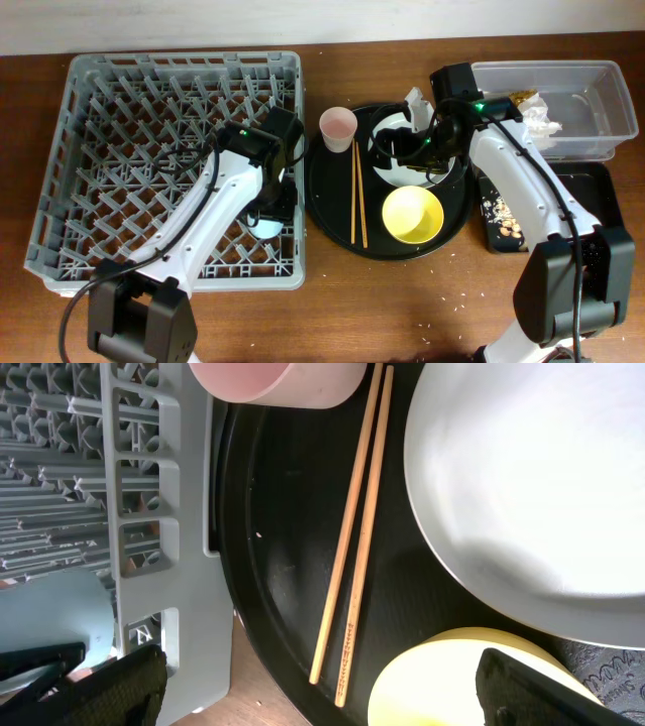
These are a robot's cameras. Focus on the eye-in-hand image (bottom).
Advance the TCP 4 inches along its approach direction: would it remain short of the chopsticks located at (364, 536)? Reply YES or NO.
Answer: YES
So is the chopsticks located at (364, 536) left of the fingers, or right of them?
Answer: Relative to the end effector, the chopsticks located at (364, 536) falls on the right.
